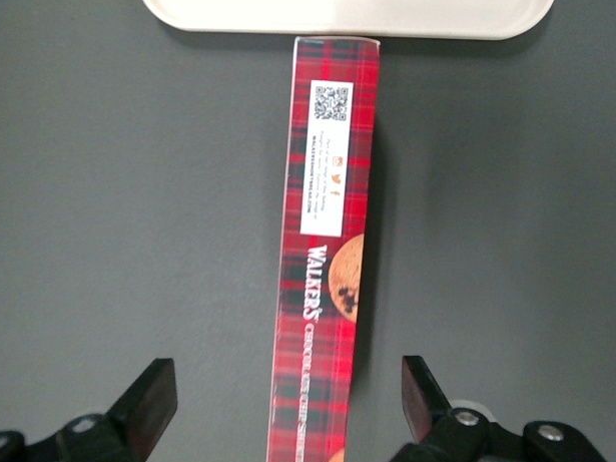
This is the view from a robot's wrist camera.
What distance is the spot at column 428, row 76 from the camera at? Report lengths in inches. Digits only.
10.0

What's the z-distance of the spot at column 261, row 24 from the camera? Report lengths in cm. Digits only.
25.3

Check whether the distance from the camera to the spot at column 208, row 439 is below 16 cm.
no

